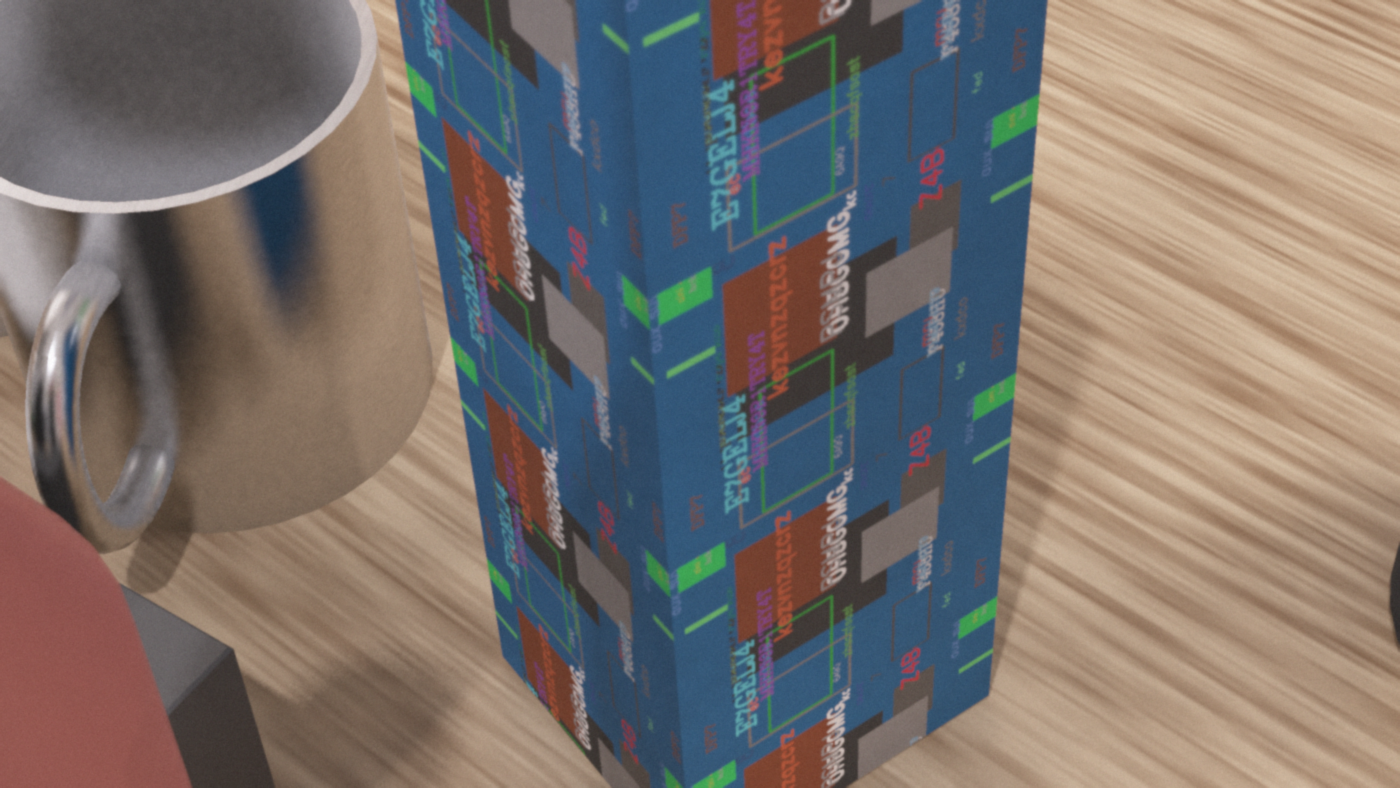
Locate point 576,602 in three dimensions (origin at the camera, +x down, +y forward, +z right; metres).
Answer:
(0.038, 0.432, -0.022)

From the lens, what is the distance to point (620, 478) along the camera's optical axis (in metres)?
0.382

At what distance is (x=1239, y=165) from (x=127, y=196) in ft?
0.872

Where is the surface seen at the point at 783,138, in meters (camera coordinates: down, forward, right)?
(-0.036, 0.335, 0.012)

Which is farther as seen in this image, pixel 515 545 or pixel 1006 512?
pixel 1006 512

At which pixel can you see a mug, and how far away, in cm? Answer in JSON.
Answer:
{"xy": [213, 290], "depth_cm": 46.6}

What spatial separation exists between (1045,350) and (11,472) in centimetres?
23.4

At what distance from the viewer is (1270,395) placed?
0.533 m

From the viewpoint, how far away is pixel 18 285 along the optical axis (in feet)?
1.561

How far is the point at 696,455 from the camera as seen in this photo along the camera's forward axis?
1.209 ft

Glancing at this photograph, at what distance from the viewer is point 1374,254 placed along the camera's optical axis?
22.13 inches

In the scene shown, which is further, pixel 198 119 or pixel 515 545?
pixel 198 119

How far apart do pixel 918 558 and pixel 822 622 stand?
2.2 centimetres

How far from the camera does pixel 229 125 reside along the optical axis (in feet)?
1.790

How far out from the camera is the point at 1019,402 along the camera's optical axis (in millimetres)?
534

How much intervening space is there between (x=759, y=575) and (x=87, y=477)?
14.0cm

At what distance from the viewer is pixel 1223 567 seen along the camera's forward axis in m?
0.500

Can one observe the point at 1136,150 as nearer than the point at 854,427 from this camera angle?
No
